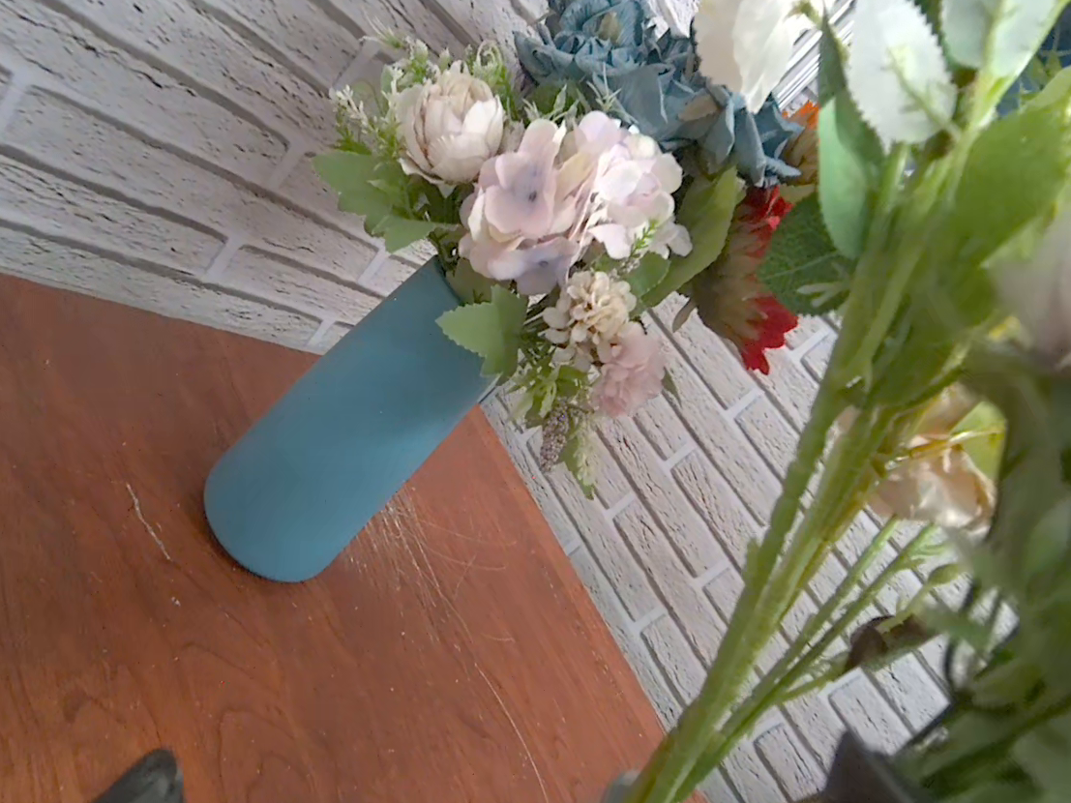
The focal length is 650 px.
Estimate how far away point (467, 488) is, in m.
0.703
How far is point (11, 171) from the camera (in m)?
0.413
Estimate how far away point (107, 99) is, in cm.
41.4
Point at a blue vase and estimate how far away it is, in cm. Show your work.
Pixel: (302, 485)
Endpoints: (301, 378), (405, 482)
Span in the image = sqrt((405 - 301)^2 + (482 - 378)^2) = 147 px
Actual span: about 8.6 cm
Distance = focal length * actual span / span in the image = 650 * 8.6 / 147 = 38.0 cm
